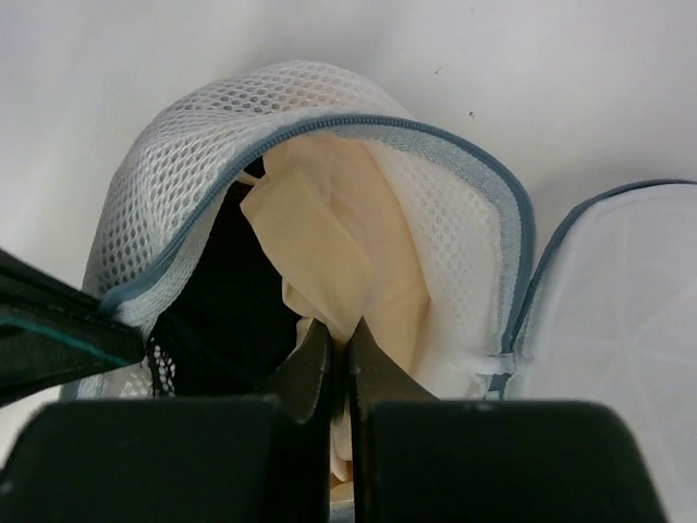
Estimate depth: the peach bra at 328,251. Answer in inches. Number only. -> 5.3
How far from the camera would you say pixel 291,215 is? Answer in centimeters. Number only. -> 13.7
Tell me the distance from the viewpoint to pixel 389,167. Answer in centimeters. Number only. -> 15.9
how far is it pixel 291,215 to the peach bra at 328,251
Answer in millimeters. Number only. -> 17
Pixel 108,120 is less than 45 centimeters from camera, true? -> Yes.
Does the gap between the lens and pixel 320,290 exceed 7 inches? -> No.
